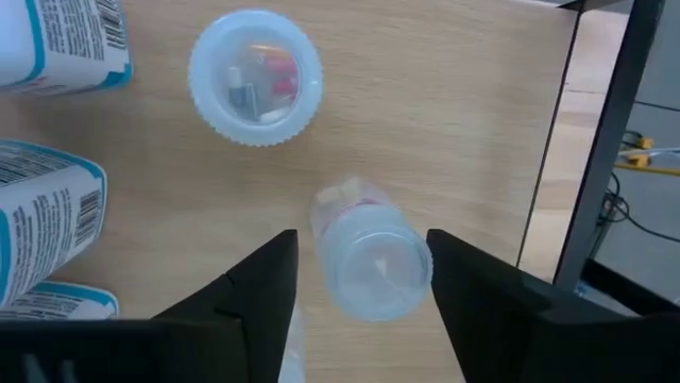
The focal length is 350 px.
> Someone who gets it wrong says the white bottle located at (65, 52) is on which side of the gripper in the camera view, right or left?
right
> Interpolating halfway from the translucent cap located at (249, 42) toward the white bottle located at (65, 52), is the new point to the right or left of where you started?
left
